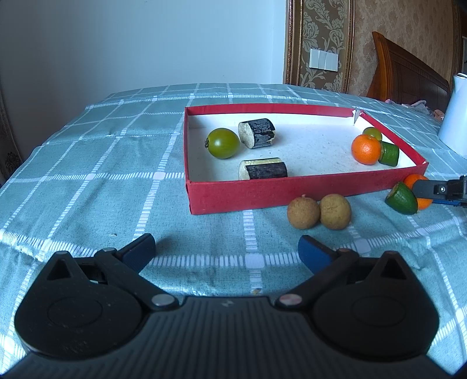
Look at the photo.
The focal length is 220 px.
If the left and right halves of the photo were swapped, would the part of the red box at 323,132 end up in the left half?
Yes
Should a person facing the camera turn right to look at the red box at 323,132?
No
